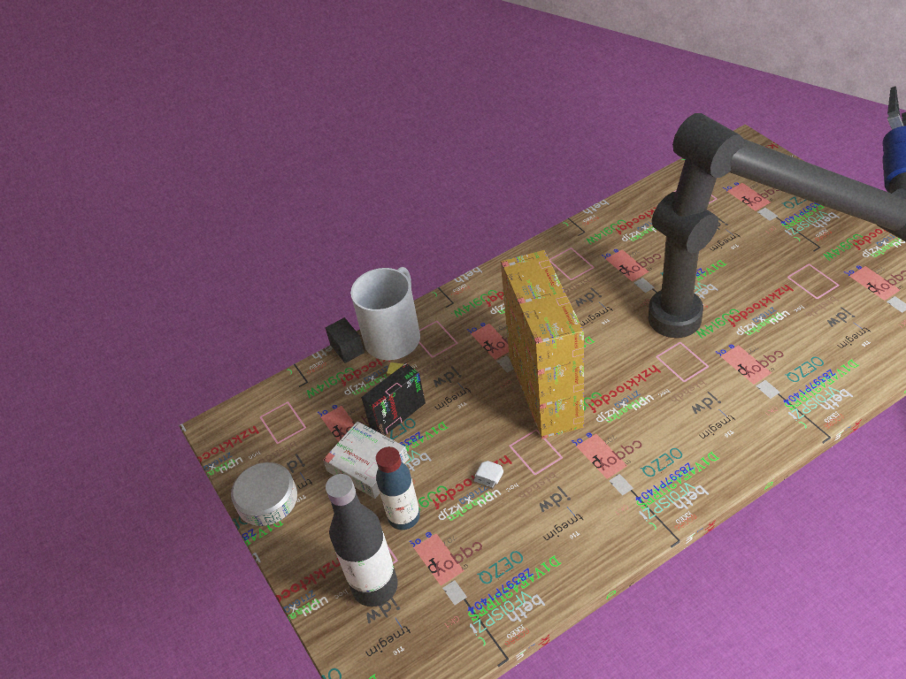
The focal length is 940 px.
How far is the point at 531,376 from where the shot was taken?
1270 mm

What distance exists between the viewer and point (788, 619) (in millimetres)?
1945

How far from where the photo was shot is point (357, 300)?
4.671 ft

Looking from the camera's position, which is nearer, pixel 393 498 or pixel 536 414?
pixel 393 498

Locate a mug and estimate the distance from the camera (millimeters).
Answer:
[390, 324], 1390 millimeters

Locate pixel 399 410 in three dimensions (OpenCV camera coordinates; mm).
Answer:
(-76, 102, 1346)

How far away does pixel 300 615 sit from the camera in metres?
1.18

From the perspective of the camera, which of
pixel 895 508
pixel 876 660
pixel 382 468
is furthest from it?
pixel 895 508

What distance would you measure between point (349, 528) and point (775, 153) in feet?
2.38

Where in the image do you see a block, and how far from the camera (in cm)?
[344, 339], 143.1 cm

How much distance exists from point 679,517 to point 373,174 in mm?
2078

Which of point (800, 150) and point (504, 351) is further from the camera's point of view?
point (800, 150)

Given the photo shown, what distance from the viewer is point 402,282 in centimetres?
142.9

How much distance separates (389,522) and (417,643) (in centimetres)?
17.0

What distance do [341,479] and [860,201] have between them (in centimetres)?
79.1

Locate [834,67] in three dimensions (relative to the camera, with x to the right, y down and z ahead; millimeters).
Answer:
(1235, -880, 3054)

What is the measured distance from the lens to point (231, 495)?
127.5 cm

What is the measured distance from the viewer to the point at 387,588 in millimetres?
1163

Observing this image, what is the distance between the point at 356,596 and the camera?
1.17 m
